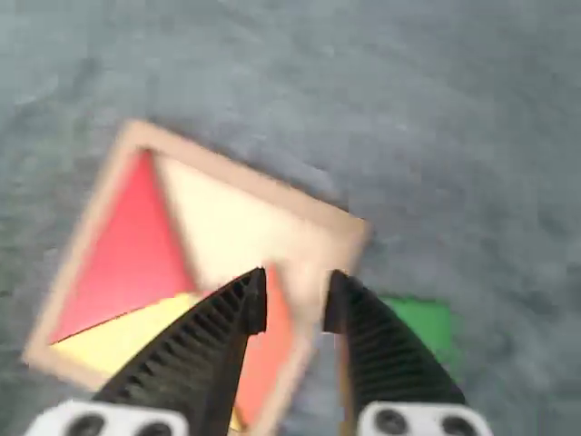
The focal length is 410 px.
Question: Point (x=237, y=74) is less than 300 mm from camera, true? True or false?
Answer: true

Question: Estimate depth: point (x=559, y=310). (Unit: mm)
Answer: approximately 195 mm

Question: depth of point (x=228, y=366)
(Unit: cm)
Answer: approximately 9.4 cm

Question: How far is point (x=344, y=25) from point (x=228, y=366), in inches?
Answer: approximately 6.6 in

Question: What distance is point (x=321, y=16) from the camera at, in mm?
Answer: approximately 198 mm

